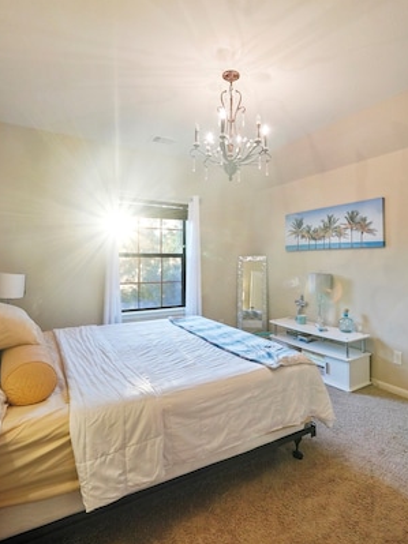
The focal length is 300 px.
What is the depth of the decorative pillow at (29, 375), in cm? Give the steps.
Opposite edges: (29, 344), (29, 405)
True size ≈ 30.1 cm
Size in the image = 405 - 344 = 61 px
Distance = focal length × true size / size in the image = 300 × 30.1 / 61 = 148.0 cm
